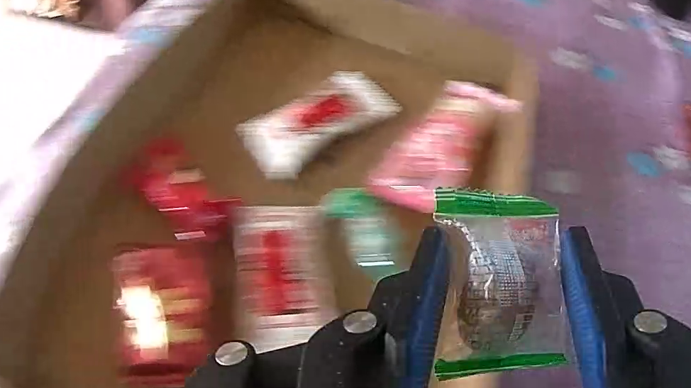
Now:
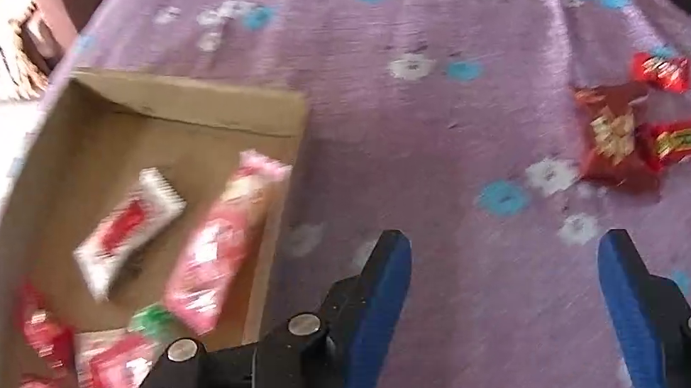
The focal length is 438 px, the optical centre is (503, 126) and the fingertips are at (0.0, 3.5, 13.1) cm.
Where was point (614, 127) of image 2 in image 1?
out of view
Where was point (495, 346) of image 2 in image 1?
[649, 263]
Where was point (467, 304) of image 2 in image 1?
[628, 230]
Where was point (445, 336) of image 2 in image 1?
[616, 250]
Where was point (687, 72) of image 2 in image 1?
out of view
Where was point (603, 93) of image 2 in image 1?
out of view
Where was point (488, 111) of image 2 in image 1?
[624, 104]
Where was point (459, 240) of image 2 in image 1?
[617, 185]
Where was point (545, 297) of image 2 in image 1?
[677, 236]
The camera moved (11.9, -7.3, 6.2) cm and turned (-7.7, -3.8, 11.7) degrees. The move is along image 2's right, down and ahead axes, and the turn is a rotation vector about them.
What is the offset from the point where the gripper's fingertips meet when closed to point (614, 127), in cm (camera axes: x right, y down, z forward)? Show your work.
Match in image 1: out of view, so can't triangulate
Estimated depth ≈ 24.5 cm
Right of the camera ≈ 6.4 cm
Down from the camera ≈ 0.1 cm
Offset = (right, down, depth) − fingertips = (6.4, 0.1, 24.5) − (0.0, 3.5, 13.1) = (6.4, -3.4, 11.4) cm
Between the fingers? no
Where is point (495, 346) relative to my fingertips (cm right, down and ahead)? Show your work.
Match in image 1: (649, 263)
Lens distortion: too large to triangulate
Estimated depth ≈ 18.4 cm
Right of the camera ≈ -0.4 cm
Down from the camera ≈ 10.1 cm
Offset = (right, down, depth) − fingertips = (-0.4, 10.1, 18.4) − (0.0, 3.5, 13.1) = (-0.4, 6.6, 5.3) cm
Between the fingers? no
